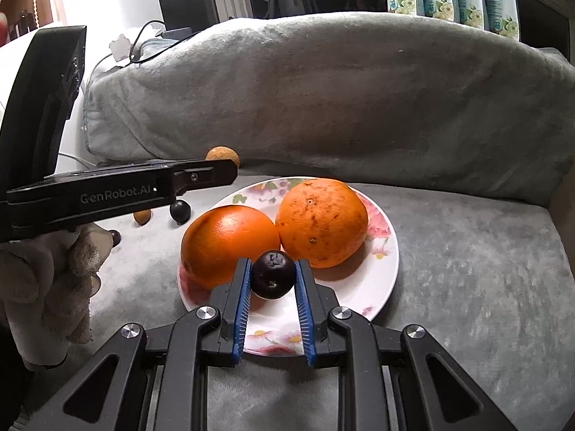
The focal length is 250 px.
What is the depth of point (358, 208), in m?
0.174
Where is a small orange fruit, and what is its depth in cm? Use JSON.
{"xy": [323, 218], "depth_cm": 17.1}
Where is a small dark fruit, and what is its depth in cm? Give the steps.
Position in the image: (273, 269)
Edges: (273, 250), (273, 299)
Span in the image = 299 - 250 = 49 px
Physical span ~ 2.3 cm
Distance = focal length * physical span / span in the image = 250 * 2.3 / 49 = 11.7 cm
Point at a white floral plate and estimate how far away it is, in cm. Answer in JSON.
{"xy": [363, 283], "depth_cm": 16.6}
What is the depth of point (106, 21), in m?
0.375
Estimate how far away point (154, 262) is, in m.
0.242
